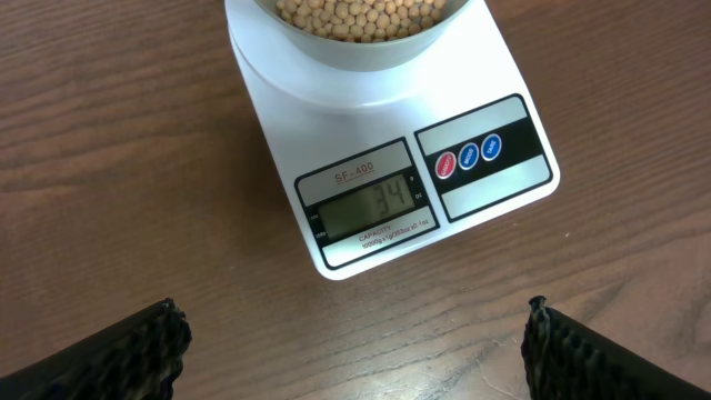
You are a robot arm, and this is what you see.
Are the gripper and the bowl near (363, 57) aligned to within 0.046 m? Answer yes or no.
No
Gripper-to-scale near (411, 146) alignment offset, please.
Go 0.031 m to the right and 0.010 m up.
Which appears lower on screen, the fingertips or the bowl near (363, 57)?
The fingertips are lower in the image.
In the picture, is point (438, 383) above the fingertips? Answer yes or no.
No.
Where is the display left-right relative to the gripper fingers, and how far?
It comes to 0.013 m to the right.
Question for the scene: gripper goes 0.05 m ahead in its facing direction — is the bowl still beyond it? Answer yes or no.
Yes
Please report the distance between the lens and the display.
About 0.202 m from the camera.
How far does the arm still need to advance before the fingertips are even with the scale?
0.127 m or so.
